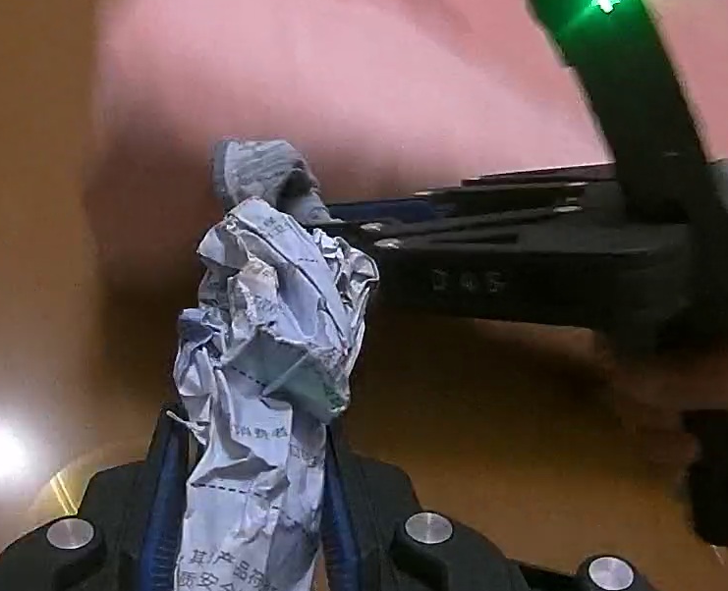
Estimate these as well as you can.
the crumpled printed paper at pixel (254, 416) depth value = 10.1 cm
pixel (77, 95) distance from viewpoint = 95.4 cm
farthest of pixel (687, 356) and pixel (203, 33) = pixel (203, 33)
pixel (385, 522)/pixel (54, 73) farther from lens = pixel (54, 73)
